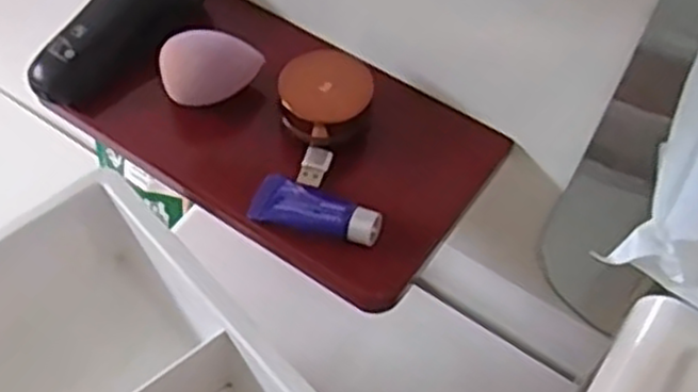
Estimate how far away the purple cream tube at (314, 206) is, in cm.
41.7
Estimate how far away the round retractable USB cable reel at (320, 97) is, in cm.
44.6
